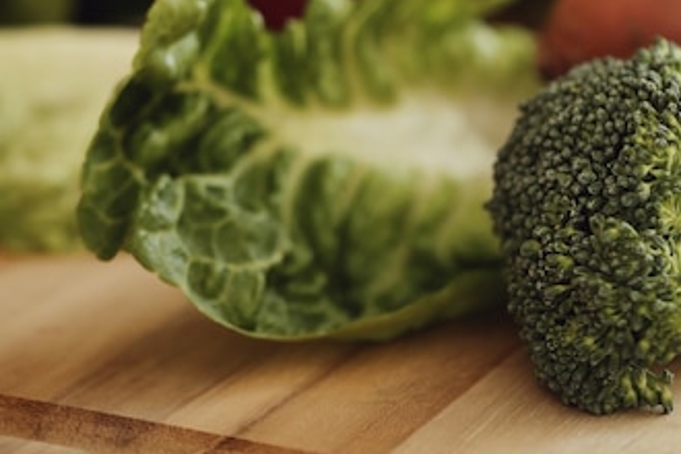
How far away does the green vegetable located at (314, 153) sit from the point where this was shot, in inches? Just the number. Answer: 24.5
